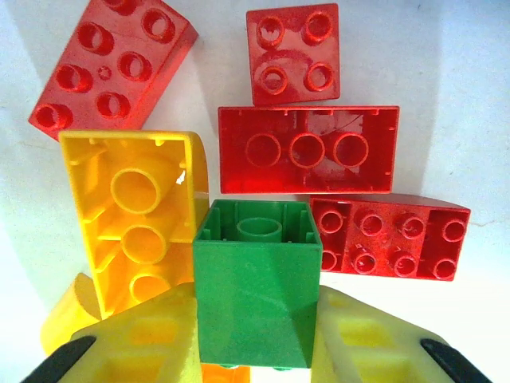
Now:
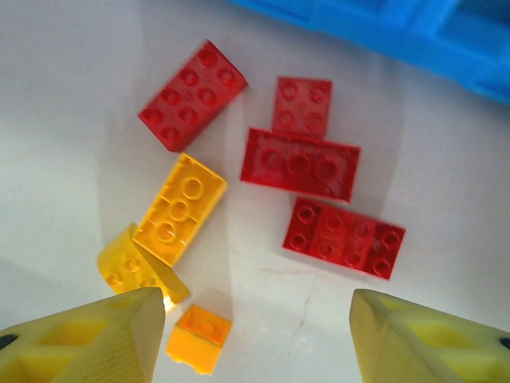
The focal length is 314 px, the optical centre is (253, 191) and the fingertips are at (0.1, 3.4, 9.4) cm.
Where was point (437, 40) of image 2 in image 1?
out of view
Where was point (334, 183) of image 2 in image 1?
[363, 166]
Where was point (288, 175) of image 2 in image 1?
[293, 169]
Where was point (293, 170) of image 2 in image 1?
[299, 160]
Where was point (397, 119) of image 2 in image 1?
[430, 46]
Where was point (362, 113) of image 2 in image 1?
[378, 48]
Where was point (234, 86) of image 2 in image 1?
[176, 41]
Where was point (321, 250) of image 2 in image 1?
[358, 264]
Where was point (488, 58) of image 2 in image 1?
out of view
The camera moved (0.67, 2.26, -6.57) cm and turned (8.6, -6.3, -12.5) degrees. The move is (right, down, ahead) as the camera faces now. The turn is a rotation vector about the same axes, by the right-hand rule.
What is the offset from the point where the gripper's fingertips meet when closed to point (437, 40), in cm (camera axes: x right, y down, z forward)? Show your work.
In image 1: out of view, so can't triangulate
Depth by eye ≈ 13.2 cm
Right of the camera ≈ 7.9 cm
Down from the camera ≈ -6.4 cm
From the fingertips = (right, down, depth) - fingertips = (7.9, -6.4, 13.2) - (0.1, 3.4, 9.4) = (7.8, -9.8, 3.8) cm
If I closed now, would that point be between the fingertips? no
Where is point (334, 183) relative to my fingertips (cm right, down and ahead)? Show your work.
In image 1: (363, 166)
Lens distortion: small
Corrected for the turn = (363, 166) rotated by (-8.6, 6.3, 12.5) degrees = (402, 242)
Disparity in x = 402 - 334 = 68 px
Pixels from centre = 402 - 253 = 149 px
Depth = (focal length × move right - pixels from centre × move ahead) / disparity = (314 × 0.67 - 149 × (-6.57)) / 68 = (210.38 - (-978.93)) / 68 = 1189.31 / 68 = 17.5 cm
Right of the camera = (x - centre x) × depth / focal length = (334 - 253) × 17.5 / 314 = 4.5 cm
Down from the camera = (y - centre y) × depth / focal length = (183 - 191) × 17.5 / 314 = -0.4 cm
From the fingertips = (right, down, depth) - fingertips = (4.5, -0.4, 17.5) - (0.1, 3.4, 9.4) = (4.4, -3.8, 8.1) cm
If I closed now, would that point be between the fingertips? no
